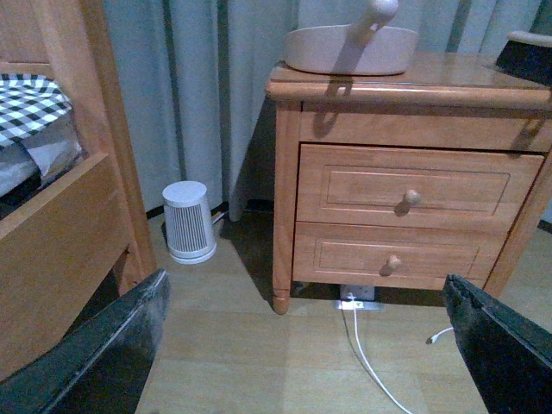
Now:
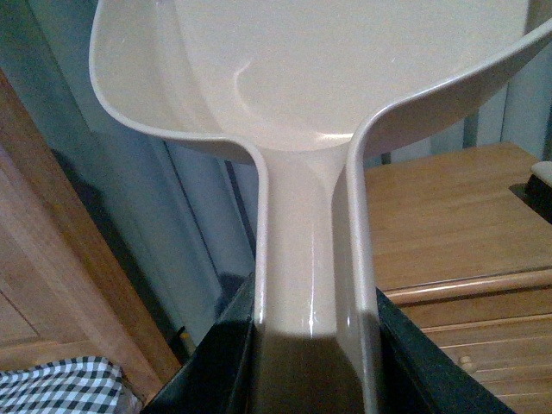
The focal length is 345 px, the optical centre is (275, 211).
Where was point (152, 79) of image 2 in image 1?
out of view
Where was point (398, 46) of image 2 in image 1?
out of view
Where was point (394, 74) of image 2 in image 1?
out of view
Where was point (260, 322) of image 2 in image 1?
moved
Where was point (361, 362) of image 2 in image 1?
moved
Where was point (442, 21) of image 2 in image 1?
out of view
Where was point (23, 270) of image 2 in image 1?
out of view
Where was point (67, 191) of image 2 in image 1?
out of view
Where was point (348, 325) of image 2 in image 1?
moved
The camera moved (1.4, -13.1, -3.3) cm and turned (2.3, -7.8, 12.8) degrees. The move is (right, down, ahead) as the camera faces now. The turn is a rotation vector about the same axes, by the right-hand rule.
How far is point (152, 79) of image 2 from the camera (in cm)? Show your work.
In image 1: out of view, so can't triangulate
Estimated depth ~ 19.4 cm
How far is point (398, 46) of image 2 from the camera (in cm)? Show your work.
In image 1: out of view, so can't triangulate
Estimated depth ~ 16.5 cm
